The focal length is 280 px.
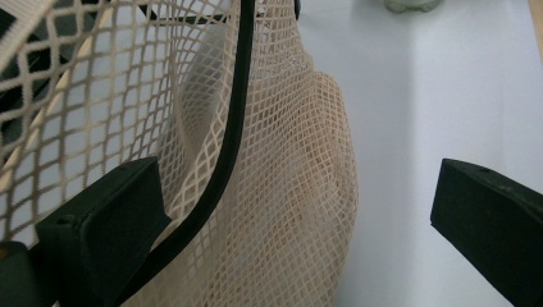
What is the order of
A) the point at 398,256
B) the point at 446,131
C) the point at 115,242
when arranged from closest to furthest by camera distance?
the point at 115,242 → the point at 398,256 → the point at 446,131

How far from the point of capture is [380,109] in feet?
0.79

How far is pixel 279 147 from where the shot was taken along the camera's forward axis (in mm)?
226

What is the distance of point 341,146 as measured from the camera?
23.0cm

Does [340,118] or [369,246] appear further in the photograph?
[340,118]

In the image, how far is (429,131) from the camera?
223 mm

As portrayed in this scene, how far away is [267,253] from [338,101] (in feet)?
0.47

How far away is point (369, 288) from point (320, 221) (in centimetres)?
5.4

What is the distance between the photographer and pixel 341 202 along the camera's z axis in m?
0.21

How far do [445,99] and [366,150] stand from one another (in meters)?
0.08

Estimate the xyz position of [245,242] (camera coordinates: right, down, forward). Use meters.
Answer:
(-0.020, 0.066, 0.205)

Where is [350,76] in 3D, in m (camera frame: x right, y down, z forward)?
(0.074, -0.074, 0.263)

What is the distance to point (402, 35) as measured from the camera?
0.886ft

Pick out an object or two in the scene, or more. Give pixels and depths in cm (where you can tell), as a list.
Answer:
- netting (288, 159): 22.8 cm
- black strap (233, 128)

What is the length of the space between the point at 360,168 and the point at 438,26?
16.8 cm

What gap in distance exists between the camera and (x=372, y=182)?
0.707ft

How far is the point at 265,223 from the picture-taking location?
0.694ft

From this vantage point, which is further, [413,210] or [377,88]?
[377,88]
